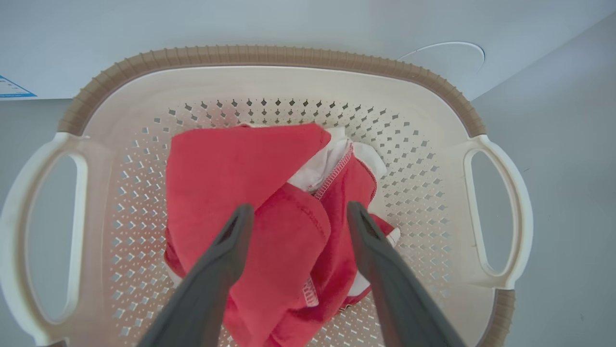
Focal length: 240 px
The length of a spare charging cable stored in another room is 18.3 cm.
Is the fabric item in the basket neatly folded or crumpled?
The fabric item is crumpled.
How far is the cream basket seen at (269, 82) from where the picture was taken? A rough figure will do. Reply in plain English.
About 218 mm.
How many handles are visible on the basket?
Two handles
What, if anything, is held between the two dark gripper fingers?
Nothing is held
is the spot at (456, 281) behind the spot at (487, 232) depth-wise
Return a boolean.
false
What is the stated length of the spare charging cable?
18.3 cm
